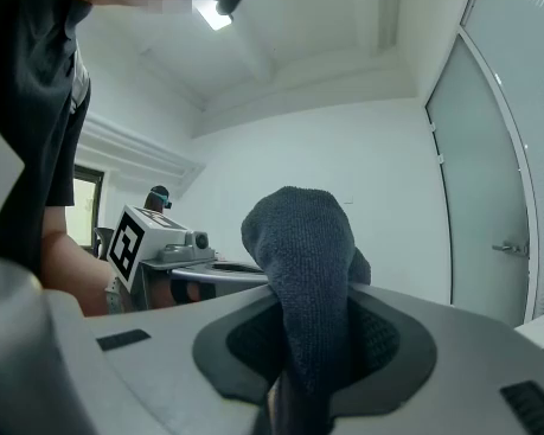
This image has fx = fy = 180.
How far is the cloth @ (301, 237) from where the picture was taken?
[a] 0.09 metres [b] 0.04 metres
a
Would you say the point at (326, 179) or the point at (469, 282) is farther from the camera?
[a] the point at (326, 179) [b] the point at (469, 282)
a
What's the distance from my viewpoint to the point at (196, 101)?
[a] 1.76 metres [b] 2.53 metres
b
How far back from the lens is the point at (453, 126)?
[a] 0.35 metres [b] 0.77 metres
b
